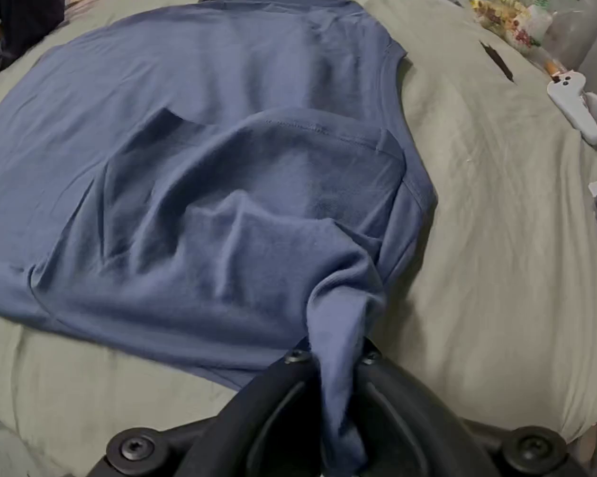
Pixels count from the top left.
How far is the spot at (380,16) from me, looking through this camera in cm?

~28.0 centimetres

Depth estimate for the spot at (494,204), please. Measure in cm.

~14.5 centimetres

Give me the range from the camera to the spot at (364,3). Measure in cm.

~30.9 centimetres

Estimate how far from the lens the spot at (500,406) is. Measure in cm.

~9.6 centimetres

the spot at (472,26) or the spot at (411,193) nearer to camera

the spot at (411,193)

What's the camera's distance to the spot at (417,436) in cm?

~5.0 centimetres

